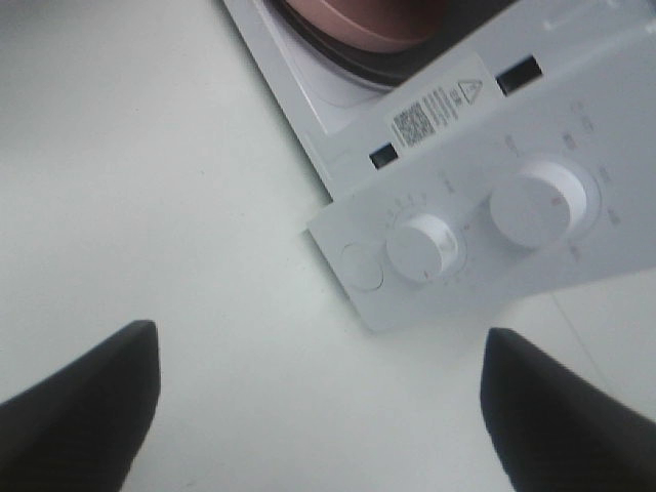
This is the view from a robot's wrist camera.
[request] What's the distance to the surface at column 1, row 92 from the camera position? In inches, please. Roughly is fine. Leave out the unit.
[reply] 11
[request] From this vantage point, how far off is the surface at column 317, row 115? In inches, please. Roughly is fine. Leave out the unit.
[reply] 14
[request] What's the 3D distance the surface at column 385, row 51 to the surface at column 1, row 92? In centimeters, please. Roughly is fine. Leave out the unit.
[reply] 25
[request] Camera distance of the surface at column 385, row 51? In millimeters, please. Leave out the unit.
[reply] 390
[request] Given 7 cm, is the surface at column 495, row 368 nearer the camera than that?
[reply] No.
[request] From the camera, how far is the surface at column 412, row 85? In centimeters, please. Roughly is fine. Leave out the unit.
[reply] 30
